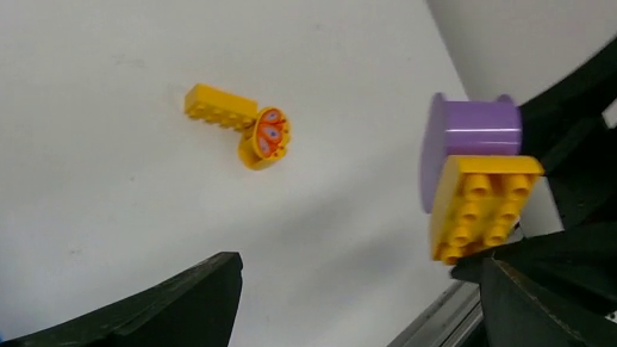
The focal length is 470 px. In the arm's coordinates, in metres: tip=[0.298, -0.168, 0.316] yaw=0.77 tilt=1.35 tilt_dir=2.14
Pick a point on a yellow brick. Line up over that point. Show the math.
Yellow brick: at (220, 105)
Going straight down, the gripper lands at: (101, 344)
Error right in the image ≈ 0.049 m
Error up in the image ≈ 0.226 m
Image right, in the arm's axes = (cos(yaw), sin(yaw)) = (cos(0.77), sin(0.77)) = (0.718, 0.696)
Image up, in the arm's axes = (-sin(yaw), cos(yaw)) = (-0.696, 0.718)
Move = error right × image right + error up × image up = 0.049 × (0.718, 0.696) + 0.226 × (-0.696, 0.718) = (-0.122, 0.196) m
Target = tip + move = (0.298, -0.168) + (-0.122, 0.196) = (0.176, 0.028) m
Distance to move = √((-0.122)² + 0.196²) = 0.231 m
Lined up to begin with (within 0.02 m)? 0.231 ≥ 0.02, so no
